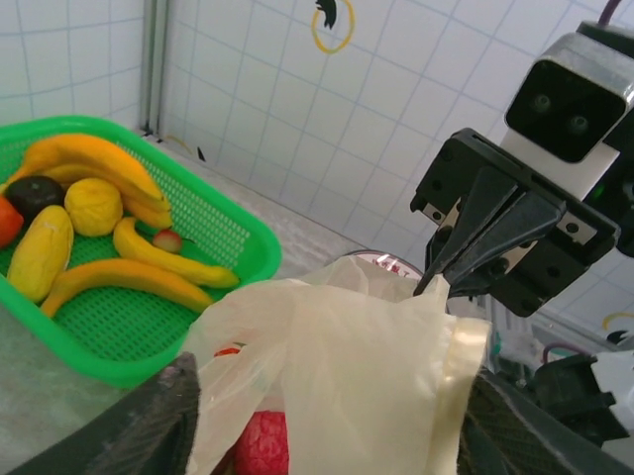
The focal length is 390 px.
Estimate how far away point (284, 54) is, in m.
0.642
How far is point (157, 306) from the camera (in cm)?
46.9
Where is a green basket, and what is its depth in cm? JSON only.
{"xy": [115, 333], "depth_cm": 42.7}
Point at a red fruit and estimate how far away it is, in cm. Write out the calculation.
Position in the image: (165, 239)
Edges: (154, 234), (182, 246)
Span in the image = sqrt((182 - 154)^2 + (246 - 234)^2) = 30 px
True span: about 3.8 cm
Depth = focal length * true span / span in the image = 390 * 3.8 / 30 = 49.4 cm
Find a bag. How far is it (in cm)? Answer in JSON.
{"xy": [369, 368], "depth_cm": 10.6}
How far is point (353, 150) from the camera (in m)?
0.693
